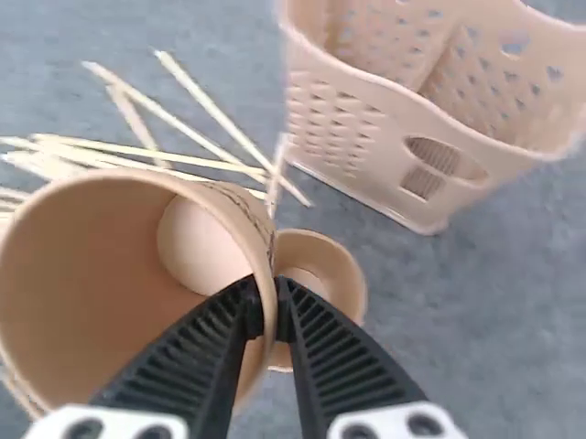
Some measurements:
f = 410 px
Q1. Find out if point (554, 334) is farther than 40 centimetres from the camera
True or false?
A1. False

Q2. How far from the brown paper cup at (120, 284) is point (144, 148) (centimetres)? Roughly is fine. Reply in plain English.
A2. It comes to 19 centimetres.

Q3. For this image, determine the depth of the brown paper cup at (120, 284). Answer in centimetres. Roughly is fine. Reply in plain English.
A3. 17 centimetres from the camera.

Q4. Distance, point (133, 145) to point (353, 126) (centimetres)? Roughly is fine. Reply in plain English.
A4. 20 centimetres

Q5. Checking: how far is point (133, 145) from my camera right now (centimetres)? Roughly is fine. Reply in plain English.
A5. Close to 34 centimetres.

